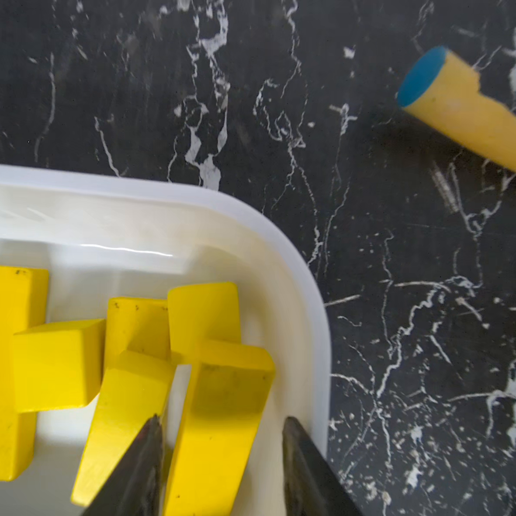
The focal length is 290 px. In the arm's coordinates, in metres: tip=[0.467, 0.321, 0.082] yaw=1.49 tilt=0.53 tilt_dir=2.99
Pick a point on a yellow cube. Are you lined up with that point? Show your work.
Yellow cube: pixel (232, 375)
Where the gripper would land: (224, 412)
Error right in the image ≈ 0.003 m
Error up in the image ≈ 0.013 m
Image right, in the arm's axes = (cos(yaw), sin(yaw)) = (cos(1.49), sin(1.49)) = (0.081, 0.997)
Image up, in the arm's axes = (-sin(yaw), cos(yaw)) = (-0.997, 0.081)
Move = error right × image right + error up × image up = 0.003 × (0.081, 0.997) + 0.013 × (-0.997, 0.081) = (-0.013, 0.004) m
Goal = tip + move = (0.467, 0.321) + (-0.013, 0.004) = (0.454, 0.325) m
Length of the move = √((-0.013)² + 0.004²) = 0.014 m
Lined up (within 0.02 m)? 0.014 < 0.02, so yes
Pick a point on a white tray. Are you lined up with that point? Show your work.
White tray: pixel (121, 237)
Where the gripper would land: (224, 412)
Error right in the image ≈ -0.050 m
Error up in the image ≈ 0.066 m
Image right, in the arm's axes = (cos(yaw), sin(yaw)) = (cos(1.49), sin(1.49)) = (0.081, 0.997)
Image up, in the arm's axes = (-sin(yaw), cos(yaw)) = (-0.997, 0.081)
Move = error right × image right + error up × image up = -0.050 × (0.081, 0.997) + 0.066 × (-0.997, 0.081) = (-0.070, -0.045) m
Goal = tip + move = (0.467, 0.321) + (-0.070, -0.045) = (0.397, 0.276) m
Length of the move = √((-0.070)² + (-0.045)²) = 0.083 m
Lined up (within 0.02 m)? 0.083 ≥ 0.02, so no
